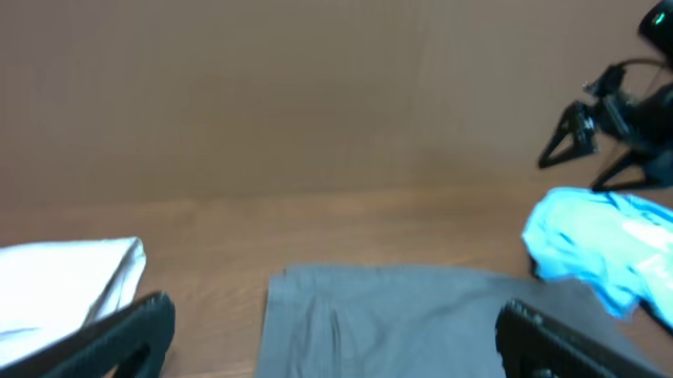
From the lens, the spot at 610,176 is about 444 millimeters away.
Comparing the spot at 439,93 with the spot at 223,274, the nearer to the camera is the spot at 223,274.
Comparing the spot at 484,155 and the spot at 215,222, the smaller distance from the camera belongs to the spot at 215,222.
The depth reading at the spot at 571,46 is 709 millimeters.
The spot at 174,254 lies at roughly 560 millimeters from the camera.
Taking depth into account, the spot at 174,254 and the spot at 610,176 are 650 millimeters apart.
